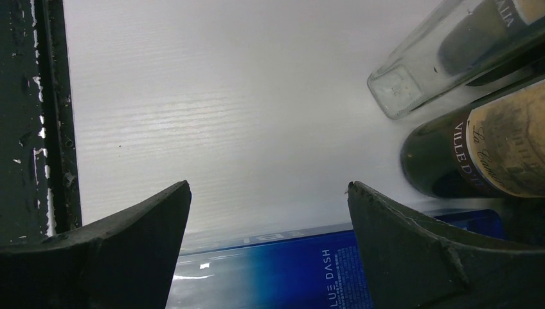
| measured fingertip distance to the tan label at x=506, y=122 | 14.0 cm |
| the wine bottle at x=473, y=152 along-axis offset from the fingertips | 3.3 cm |
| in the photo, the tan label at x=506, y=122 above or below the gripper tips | above |
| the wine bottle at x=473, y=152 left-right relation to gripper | right |
